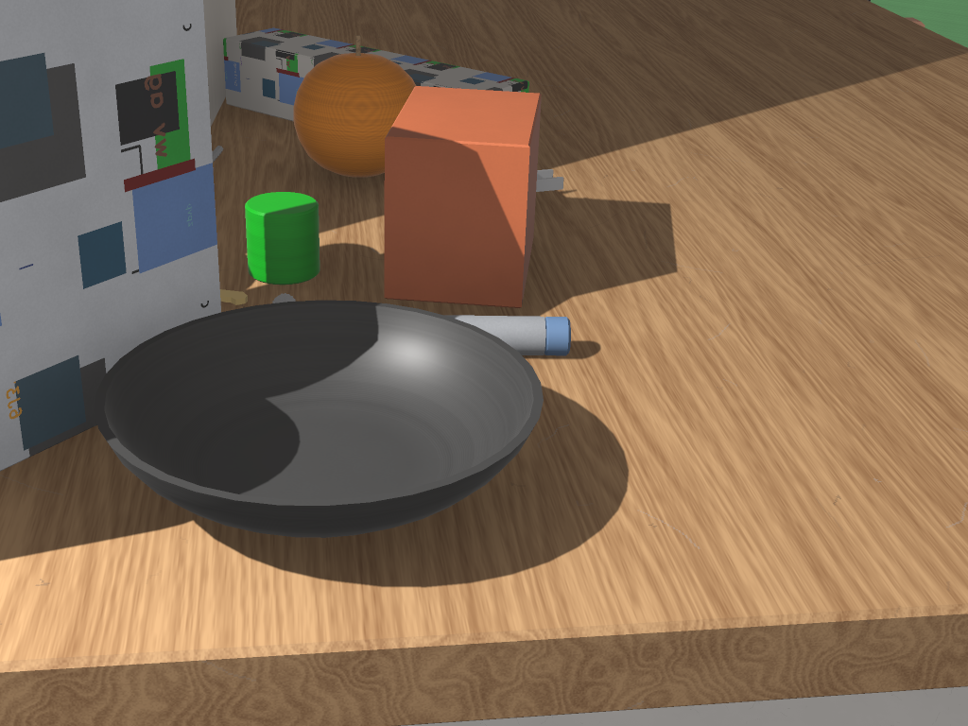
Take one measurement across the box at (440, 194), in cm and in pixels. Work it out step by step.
Actual size ≈ 6.2 cm
Edge pixels: (385, 192), (535, 200)
Size in pixels = √((535 − 385)² + (200 − 192)²) = 150 px
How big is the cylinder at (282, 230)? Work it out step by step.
Actual size ≈ 4.0 cm
Edge pixels: (281, 192), (284, 283)
Size in pixels = √((284 − 281)² + (283 − 192)²) = 91 px
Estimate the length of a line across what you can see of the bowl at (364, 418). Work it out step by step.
Actual size ≈ 13.0 cm
Edge pixels: (95, 418), (539, 418)
Size in pixels = 539 − 95 = 444 px
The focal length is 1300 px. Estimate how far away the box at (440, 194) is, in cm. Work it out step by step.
Depth = focal length × actual size / size in pixels = 1300 × 6.2 / 150 = 53.7 cm
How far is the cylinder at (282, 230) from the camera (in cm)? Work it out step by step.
Depth = focal length × actual size / size in pixels = 1300 × 4.0 / 91 = 57.1 cm
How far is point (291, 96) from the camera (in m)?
0.772
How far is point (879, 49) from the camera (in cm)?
102.2
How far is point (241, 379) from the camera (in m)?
0.444
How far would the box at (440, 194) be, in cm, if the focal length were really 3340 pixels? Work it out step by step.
Depth = focal length × actual size / size in pixels = 3340 × 6.2 / 150 = 138.1 cm
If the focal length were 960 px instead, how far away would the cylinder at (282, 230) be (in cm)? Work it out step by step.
Depth = focal length × actual size / size in pixels = 960 × 4.0 / 91 = 42.2 cm
